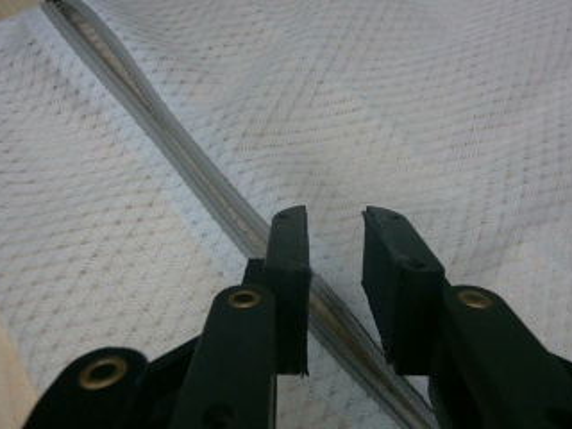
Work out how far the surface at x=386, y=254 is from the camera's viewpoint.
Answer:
8.0 centimeters.
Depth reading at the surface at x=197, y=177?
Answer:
15.4 centimeters.
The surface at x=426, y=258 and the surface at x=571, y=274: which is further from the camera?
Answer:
The surface at x=571, y=274.
